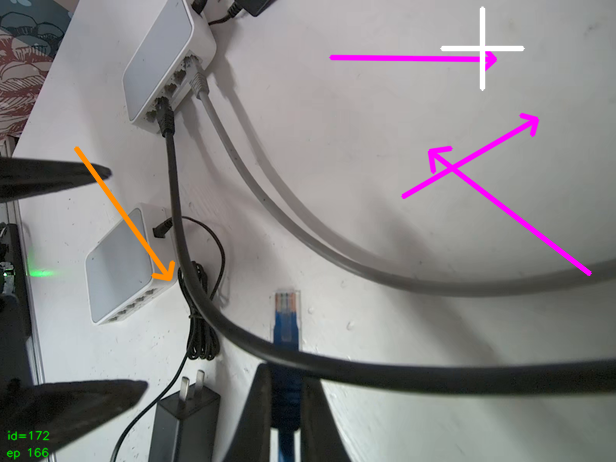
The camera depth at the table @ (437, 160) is 13 centimeters.
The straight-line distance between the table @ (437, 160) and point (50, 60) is 69 centimeters.
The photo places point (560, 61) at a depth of 12 centimeters.
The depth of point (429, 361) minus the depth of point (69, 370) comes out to -15 centimeters.
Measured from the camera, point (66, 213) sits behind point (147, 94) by 11 centimeters.
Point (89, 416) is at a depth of 10 centimeters.
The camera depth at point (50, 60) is 44 centimeters.
